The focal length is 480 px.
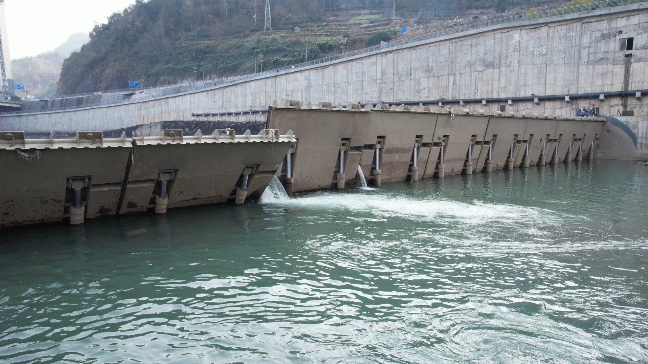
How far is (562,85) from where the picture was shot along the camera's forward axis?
136 ft

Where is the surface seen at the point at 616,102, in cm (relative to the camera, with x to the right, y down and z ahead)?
(2325, -632, 3816)

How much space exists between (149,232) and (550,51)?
41204 mm

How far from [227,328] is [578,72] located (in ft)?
140

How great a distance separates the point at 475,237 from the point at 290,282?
5067mm

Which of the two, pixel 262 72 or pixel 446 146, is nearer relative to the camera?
pixel 446 146

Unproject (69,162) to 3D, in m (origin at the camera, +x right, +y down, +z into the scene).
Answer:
(-6.08, -0.47, 11.46)

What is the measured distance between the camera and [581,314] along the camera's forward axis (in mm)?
6715

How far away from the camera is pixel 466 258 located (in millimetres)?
9414

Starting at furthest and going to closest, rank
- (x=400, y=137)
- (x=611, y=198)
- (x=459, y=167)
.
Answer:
(x=459, y=167)
(x=400, y=137)
(x=611, y=198)

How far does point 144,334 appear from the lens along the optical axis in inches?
239

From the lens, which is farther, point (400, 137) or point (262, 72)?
point (262, 72)

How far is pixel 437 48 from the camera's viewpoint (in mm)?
50719

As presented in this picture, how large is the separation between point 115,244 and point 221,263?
304cm

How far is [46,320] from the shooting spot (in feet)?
21.5

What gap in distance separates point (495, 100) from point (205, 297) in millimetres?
43746

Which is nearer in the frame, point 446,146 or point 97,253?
point 97,253

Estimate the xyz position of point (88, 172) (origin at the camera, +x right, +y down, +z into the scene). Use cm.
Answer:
(-589, -25, 1202)

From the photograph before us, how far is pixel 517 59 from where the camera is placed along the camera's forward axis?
146ft

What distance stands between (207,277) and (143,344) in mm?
2518

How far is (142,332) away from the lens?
6.14 m

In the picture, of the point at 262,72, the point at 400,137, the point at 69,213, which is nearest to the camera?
the point at 69,213

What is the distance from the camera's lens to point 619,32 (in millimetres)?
38219
